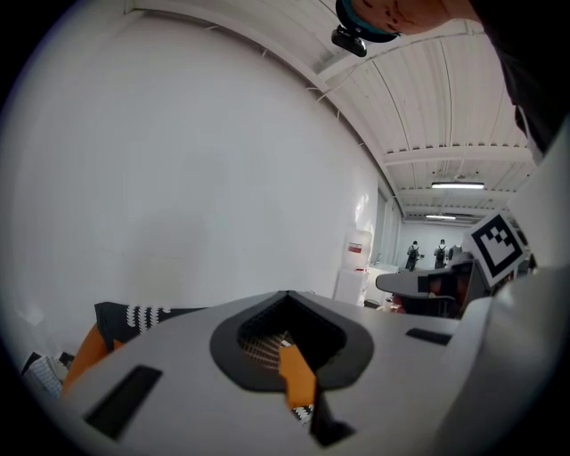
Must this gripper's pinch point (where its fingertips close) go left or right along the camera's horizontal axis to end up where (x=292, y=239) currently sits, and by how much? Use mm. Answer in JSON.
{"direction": "right", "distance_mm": 52}

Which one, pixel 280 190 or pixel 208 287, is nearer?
pixel 208 287

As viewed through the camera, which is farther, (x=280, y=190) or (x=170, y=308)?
(x=280, y=190)

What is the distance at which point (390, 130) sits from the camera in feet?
4.352

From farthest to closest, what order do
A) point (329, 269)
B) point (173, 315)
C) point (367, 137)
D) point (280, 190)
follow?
1. point (367, 137)
2. point (329, 269)
3. point (280, 190)
4. point (173, 315)

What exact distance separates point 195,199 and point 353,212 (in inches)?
61.44

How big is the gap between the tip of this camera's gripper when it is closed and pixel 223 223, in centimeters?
65.8

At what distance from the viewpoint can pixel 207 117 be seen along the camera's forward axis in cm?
54.7

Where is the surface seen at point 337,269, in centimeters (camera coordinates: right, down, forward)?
(59.3, 45.7, 138.8)

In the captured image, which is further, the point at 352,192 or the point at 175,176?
the point at 352,192

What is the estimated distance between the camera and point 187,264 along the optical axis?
57.4cm

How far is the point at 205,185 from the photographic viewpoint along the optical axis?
601mm

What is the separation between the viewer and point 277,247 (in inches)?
34.97

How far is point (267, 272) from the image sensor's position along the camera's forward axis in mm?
858

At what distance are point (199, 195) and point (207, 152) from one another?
230mm

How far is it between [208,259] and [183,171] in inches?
18.13

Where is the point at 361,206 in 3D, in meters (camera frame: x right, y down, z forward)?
(1.029, -0.294, 1.642)

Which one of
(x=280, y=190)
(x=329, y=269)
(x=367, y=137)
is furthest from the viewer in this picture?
(x=367, y=137)

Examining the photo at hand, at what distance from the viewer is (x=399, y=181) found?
97.24 inches

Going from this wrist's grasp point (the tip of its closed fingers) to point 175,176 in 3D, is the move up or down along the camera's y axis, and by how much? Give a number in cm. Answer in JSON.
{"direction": "up", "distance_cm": 29.6}

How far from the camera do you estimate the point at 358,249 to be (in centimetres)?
125.2

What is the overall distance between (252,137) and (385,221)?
3.754 meters

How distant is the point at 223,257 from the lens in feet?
2.246

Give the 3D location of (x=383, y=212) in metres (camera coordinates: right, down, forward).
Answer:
(2.536, -0.403, 2.969)

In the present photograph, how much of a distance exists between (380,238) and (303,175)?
3.089 metres

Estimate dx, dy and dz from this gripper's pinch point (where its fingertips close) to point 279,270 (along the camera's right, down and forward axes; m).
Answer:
(-0.043, 0.242, 0.802)

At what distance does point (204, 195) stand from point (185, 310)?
0.610 m
